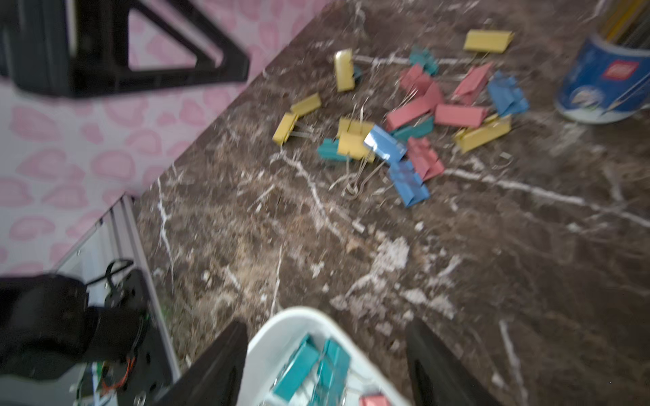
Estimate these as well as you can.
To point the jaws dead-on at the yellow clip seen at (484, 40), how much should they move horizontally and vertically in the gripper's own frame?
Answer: right by 21.8 cm, then up by 13.6 cm
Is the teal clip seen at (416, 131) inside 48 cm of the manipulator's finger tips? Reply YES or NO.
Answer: YES
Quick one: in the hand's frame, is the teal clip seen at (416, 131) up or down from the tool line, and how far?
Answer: up by 3.5 cm
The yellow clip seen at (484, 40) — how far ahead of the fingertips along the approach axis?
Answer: about 31.0 cm
